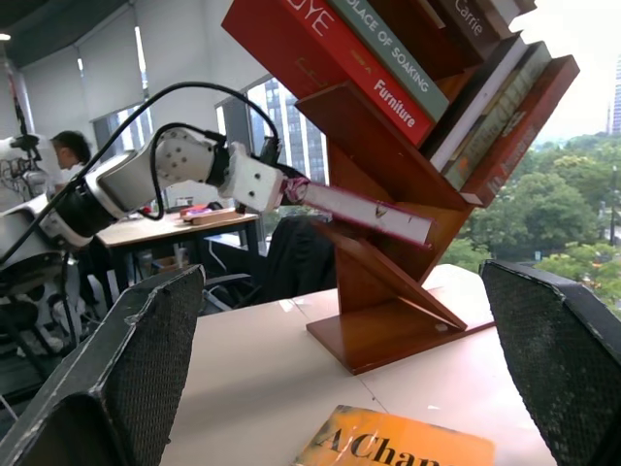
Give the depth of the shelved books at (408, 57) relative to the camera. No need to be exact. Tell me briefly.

Estimated at 0.41 meters.

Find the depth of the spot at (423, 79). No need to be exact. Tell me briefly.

Approximately 0.43 meters.

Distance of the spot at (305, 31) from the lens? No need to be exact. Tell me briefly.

Roughly 0.37 meters from the viewpoint.

